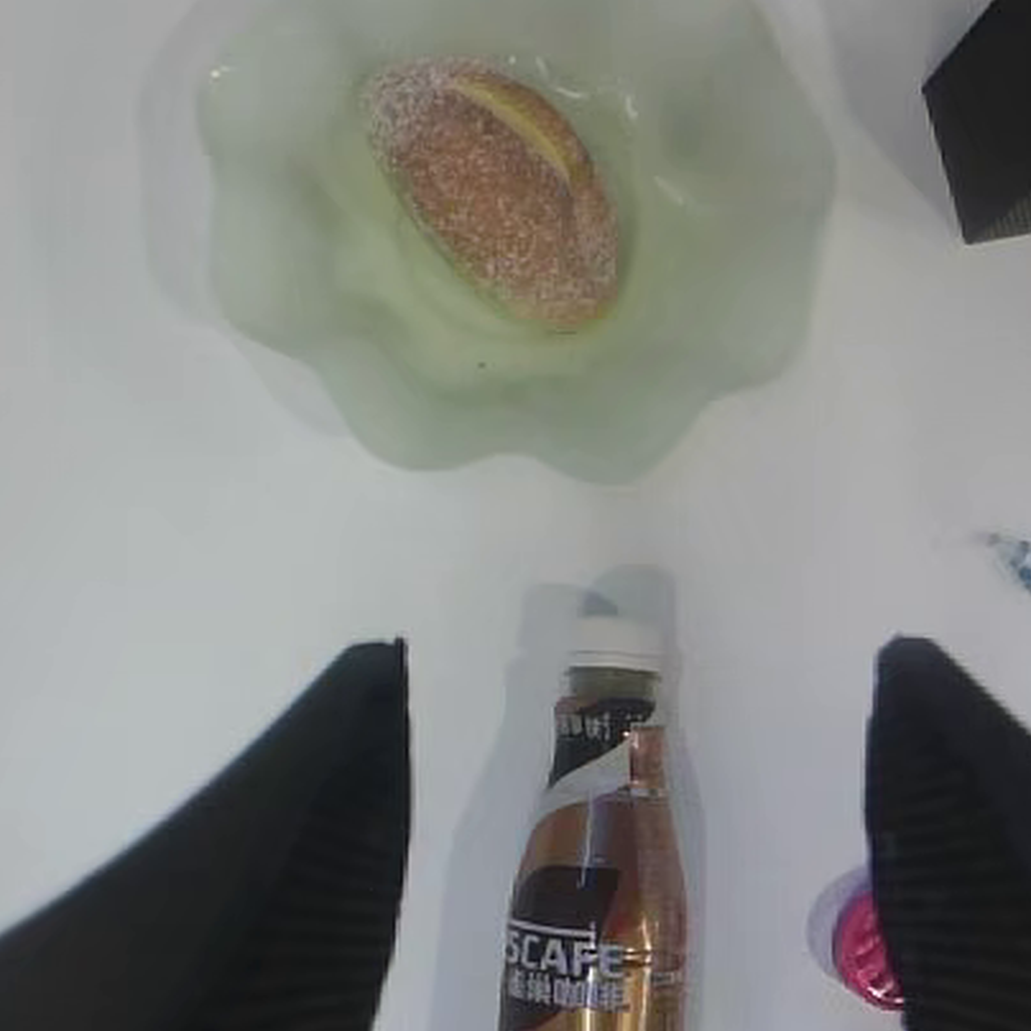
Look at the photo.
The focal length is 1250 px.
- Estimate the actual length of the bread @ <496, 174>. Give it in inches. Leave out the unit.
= 4.5
